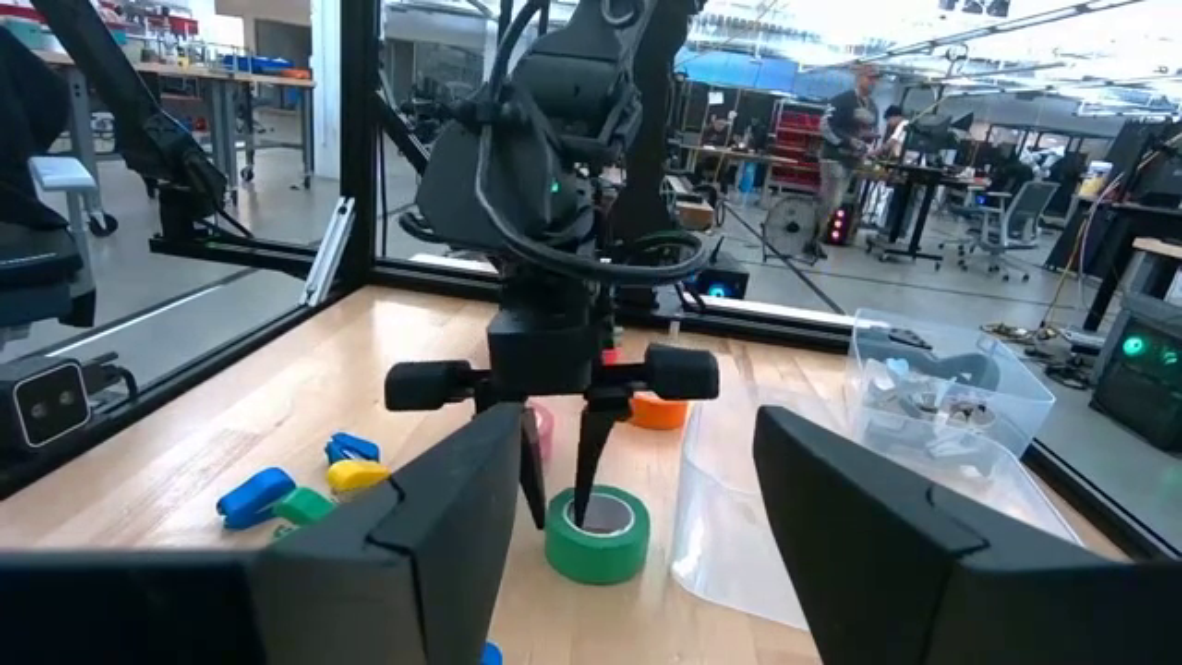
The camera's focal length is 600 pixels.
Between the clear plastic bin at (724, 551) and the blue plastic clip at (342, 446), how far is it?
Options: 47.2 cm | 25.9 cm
25.9 cm
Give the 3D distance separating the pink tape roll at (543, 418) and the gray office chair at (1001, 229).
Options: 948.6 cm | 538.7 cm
538.7 cm
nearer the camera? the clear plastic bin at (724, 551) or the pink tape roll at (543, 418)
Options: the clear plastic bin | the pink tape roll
the clear plastic bin
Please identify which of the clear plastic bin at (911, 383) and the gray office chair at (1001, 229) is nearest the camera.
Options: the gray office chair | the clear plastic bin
the clear plastic bin
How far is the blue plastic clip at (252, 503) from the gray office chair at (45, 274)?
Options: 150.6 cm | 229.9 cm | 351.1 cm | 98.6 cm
150.6 cm
